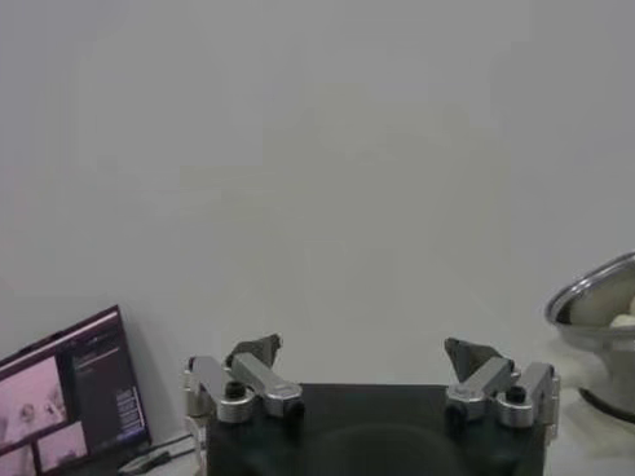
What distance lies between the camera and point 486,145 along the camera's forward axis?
67.3 centimetres

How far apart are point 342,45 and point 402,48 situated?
10.9cm

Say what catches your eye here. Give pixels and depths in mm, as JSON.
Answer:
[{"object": "laptop screen", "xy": [56, 404], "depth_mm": 874}]

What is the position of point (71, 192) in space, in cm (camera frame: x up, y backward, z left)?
(9.6, -92.1, 51.1)

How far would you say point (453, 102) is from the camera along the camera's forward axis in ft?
2.266

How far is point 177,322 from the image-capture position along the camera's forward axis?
837 mm

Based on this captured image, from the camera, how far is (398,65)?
0.720 metres

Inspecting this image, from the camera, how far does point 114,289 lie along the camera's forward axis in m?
0.883

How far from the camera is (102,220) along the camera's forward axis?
2.940 feet

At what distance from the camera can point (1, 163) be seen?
0.974 m

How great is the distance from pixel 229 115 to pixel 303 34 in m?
0.202

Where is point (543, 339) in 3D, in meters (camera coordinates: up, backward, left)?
(-0.160, -0.645, -0.358)

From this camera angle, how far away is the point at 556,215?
638 mm

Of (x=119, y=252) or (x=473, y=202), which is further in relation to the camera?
(x=119, y=252)

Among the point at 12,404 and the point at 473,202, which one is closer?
the point at 473,202

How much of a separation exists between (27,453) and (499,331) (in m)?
0.943

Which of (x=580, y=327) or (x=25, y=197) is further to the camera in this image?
(x=25, y=197)

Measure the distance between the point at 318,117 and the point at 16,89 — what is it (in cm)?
69.4
